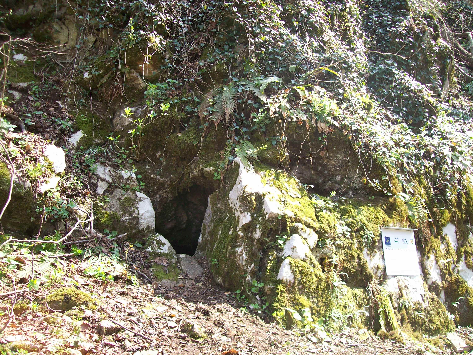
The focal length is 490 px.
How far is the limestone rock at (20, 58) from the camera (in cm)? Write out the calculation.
Edge pixels: (12, 57), (26, 58)
True size ≈ 18.1 cm
Apparent size = √((26 - 12)² + (58 - 57)²) = 14 px
Depth = focal length × true size / apparent size = 490 × 18.1 / 14 = 633.5 cm
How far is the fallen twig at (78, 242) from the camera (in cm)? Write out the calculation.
Edge pixels: (63, 243), (93, 239)
True size ≈ 30.3 cm
Apparent size = √((93 - 63)² + (243 - 239)²) = 30 px
Depth = focal length × true size / apparent size = 490 × 30.3 / 30 = 494.9 cm
